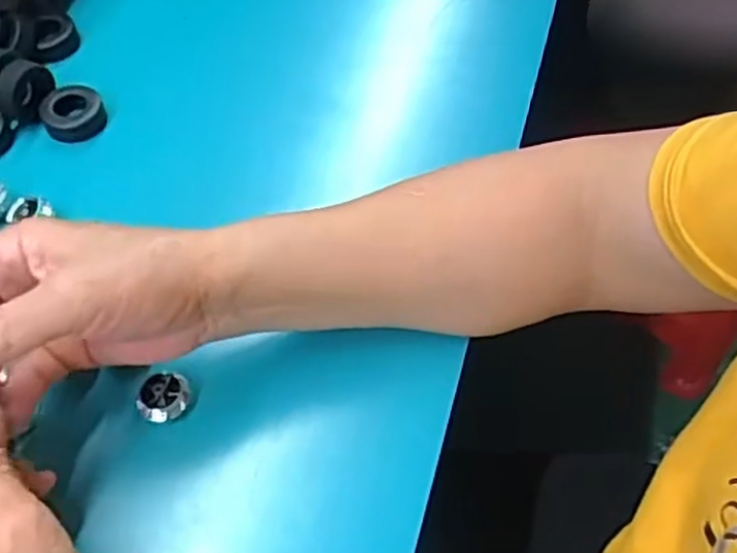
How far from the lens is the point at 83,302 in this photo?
305 mm

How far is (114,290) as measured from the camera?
310mm

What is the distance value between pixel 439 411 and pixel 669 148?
6.73 inches

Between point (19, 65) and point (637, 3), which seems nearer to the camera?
point (19, 65)

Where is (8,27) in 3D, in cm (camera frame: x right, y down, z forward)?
(-23.0, -15.9, 49.9)

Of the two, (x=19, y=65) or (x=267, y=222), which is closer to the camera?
(x=267, y=222)

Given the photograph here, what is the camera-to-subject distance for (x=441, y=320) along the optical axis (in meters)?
0.39

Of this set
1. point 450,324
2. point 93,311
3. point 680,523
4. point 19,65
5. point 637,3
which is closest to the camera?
point 93,311

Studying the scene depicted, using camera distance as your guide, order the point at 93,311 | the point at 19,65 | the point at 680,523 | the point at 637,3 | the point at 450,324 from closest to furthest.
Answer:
1. the point at 93,311
2. the point at 680,523
3. the point at 450,324
4. the point at 19,65
5. the point at 637,3

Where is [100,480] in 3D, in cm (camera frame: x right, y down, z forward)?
(-12.6, 9.6, 37.6)

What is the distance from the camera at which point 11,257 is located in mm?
326

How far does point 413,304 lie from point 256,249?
0.08 m

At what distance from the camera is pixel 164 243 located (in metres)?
0.33

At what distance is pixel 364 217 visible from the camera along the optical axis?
0.36m

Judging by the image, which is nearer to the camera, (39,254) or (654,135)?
(39,254)

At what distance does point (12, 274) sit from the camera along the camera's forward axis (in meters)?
0.33

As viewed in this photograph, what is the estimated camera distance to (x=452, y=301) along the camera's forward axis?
1.230 feet

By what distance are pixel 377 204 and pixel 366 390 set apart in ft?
0.33

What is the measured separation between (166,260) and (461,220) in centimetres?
13.5

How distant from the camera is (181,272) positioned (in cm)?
32.6

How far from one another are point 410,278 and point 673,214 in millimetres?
120

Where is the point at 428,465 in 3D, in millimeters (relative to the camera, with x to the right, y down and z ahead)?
(30, 94, 393)

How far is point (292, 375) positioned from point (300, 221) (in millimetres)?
88
